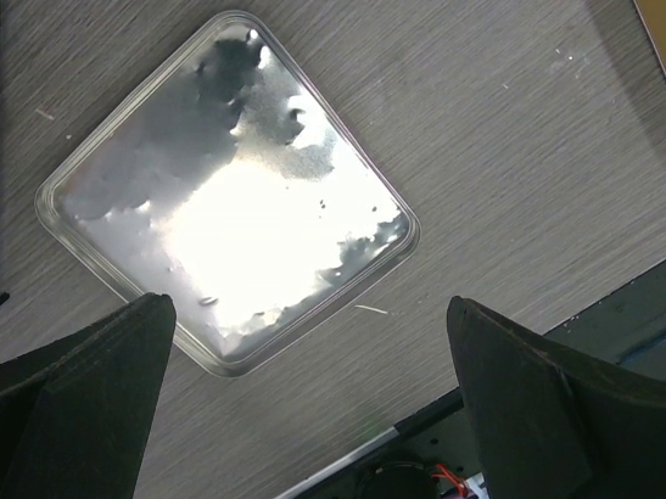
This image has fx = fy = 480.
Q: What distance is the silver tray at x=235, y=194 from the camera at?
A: The silver tray at x=235, y=194 sits about 11.9 in away.
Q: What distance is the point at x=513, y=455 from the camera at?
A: The point at x=513, y=455 sits about 4.1 in away.
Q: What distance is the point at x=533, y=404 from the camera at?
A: The point at x=533, y=404 sits about 3.7 in away.
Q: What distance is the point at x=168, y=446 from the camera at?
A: The point at x=168, y=446 sits about 15.1 in away.
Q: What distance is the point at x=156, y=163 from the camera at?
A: The point at x=156, y=163 sits about 11.5 in away.
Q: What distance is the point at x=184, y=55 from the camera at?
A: The point at x=184, y=55 sits about 10.5 in away.
